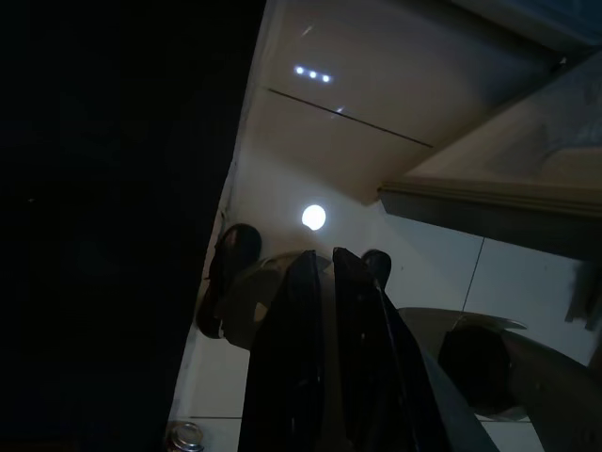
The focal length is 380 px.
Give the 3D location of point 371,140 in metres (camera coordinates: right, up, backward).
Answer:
(0.110, 0.140, -0.652)

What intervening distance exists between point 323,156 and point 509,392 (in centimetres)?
42.0

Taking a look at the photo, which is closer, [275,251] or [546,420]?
[546,420]

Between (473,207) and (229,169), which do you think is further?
(229,169)

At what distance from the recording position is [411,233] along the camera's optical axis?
697 mm

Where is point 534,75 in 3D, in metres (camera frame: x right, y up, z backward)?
(0.448, 0.289, -0.750)

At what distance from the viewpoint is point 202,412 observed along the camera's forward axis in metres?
0.615

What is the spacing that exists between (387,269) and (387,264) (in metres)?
0.010

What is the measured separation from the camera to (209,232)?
588 mm

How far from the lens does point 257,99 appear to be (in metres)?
0.584

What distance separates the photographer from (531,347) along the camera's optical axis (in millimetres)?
340

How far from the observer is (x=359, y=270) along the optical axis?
90mm

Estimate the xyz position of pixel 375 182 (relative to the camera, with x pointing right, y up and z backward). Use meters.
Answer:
(0.120, 0.071, -0.663)

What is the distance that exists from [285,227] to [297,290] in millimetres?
547

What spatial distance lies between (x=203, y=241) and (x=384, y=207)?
0.308 metres

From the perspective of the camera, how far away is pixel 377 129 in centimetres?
65.2

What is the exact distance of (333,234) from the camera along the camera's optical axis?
65.7cm

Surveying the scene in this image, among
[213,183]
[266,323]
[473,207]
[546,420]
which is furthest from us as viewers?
[213,183]

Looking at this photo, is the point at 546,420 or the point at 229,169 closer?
the point at 546,420

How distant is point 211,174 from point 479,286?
0.561 m

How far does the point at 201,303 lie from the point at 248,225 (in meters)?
0.143

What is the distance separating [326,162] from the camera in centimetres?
63.5

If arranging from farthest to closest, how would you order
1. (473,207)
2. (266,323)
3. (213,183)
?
(213,183) > (473,207) > (266,323)
